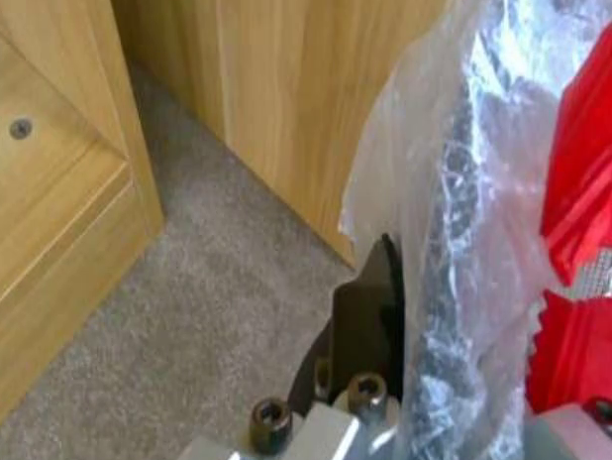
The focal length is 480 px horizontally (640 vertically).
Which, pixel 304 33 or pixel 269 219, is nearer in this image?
pixel 304 33

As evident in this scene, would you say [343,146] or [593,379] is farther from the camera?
[343,146]

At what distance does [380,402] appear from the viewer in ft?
0.326

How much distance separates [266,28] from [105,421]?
10.12 inches

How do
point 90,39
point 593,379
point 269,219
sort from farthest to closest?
point 269,219
point 90,39
point 593,379

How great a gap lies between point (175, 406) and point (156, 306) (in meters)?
0.069

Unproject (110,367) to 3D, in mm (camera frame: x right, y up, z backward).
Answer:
(-157, -84, -403)

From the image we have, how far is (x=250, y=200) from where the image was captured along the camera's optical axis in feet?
1.556

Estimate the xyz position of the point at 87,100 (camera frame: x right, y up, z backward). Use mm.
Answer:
(-149, 66, -354)

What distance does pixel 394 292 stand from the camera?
12.1cm

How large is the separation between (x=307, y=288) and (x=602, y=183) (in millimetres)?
355

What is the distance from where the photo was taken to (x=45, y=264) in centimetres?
34.6

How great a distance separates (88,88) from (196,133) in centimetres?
15.9

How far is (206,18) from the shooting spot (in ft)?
1.311

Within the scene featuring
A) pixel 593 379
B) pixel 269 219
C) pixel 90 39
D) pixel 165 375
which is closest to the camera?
pixel 593 379

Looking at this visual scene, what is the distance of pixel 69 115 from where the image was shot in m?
0.379

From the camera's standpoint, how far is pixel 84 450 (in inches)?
14.85

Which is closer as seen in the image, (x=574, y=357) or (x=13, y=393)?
(x=574, y=357)

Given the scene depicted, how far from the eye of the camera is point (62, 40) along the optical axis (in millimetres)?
323

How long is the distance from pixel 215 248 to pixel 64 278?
126 millimetres

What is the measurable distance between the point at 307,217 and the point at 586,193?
14.42 inches

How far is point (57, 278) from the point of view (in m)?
0.361

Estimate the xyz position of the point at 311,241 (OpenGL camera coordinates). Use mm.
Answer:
(6, -9, -464)
